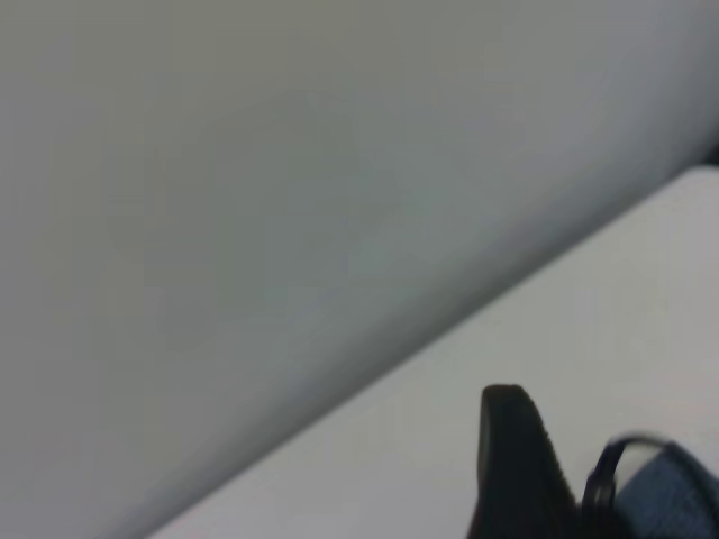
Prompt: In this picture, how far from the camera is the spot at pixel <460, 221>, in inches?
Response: approximately 24 in

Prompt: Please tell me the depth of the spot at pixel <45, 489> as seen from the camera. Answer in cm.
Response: approximately 54 cm

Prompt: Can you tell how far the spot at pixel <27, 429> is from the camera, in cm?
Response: approximately 50 cm

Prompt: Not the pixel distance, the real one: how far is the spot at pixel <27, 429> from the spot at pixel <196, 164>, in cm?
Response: approximately 23 cm

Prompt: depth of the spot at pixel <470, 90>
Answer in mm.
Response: approximately 535 mm

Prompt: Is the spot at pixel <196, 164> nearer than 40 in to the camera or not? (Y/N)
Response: Y

